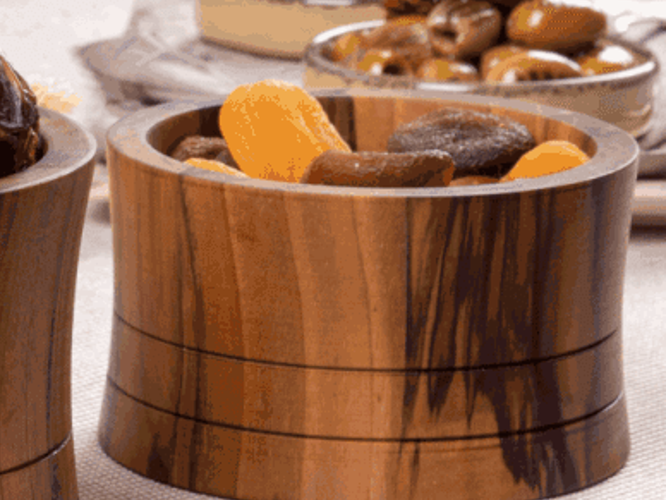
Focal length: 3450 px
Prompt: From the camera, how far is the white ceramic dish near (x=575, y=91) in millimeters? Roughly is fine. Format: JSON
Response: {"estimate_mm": 847}

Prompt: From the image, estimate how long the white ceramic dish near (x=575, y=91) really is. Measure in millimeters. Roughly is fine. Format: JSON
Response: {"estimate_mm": 87}

